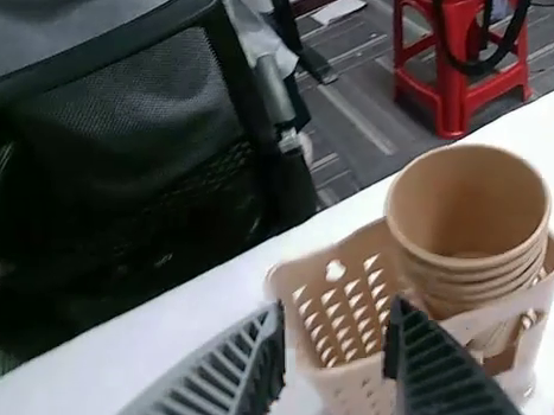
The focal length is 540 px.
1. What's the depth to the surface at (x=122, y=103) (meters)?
Roughly 0.606 meters.
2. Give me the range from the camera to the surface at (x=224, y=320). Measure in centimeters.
Depth: 46.6 centimeters.
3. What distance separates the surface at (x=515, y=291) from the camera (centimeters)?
That's 24.0 centimeters.
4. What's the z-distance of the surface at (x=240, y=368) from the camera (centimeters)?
Roughly 10.2 centimeters from the viewpoint.
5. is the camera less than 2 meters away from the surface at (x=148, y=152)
yes
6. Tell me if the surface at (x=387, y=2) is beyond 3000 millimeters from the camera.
no
